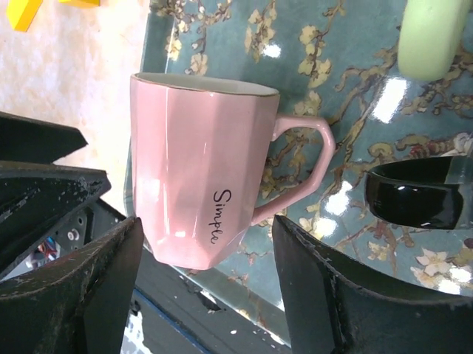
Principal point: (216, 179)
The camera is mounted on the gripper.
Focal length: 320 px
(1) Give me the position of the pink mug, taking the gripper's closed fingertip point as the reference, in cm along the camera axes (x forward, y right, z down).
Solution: (0.1, 0.0, -4.7)
